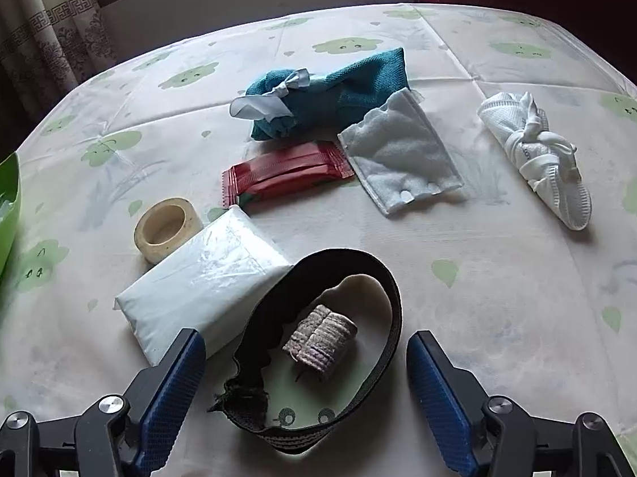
### After a horizontal flip of the picture, which one should I tell a viewer is the leftmost, the white soft pack or the small woven roll near [320, 339]?
The small woven roll

### Does the small woven roll near [320, 339] miss out on being the less distant of it and the red packet near [286, 175] from the lens?
No

### Does a tool sliding straight from the small woven roll near [320, 339] to the tape roll near [167, 228] move toward the image's right edge?
No

### Suppose the frame were flipped horizontally; would the red packet near [286, 175] then be leftward of the tape roll near [167, 228]?
Yes

### Would a gripper starting at the left edge of the image have more or less risk of hitting the white soft pack than one at the right edge?
More

### Considering only the tape roll near [167, 228] and the small woven roll near [320, 339], is the tape roll near [167, 228] in the foreground or the background?
The background

